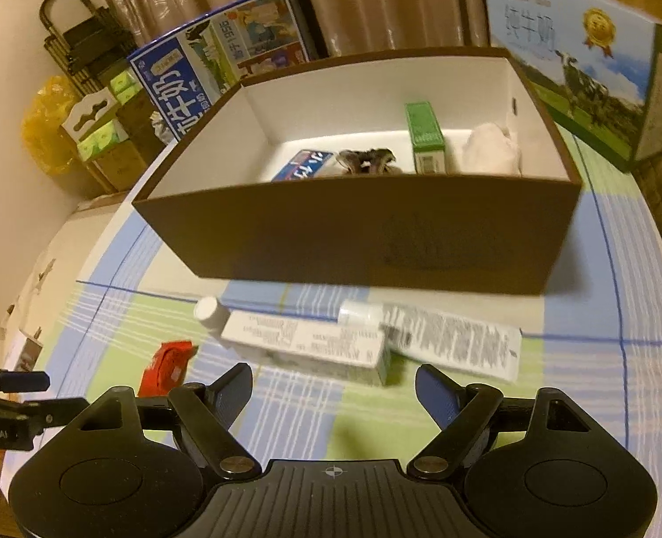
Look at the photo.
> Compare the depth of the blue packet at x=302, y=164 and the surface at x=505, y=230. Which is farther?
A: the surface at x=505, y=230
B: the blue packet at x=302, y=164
B
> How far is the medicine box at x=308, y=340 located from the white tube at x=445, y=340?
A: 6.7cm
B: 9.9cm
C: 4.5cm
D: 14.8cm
B
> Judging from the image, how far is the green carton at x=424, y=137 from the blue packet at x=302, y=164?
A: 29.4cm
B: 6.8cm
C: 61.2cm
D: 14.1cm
D
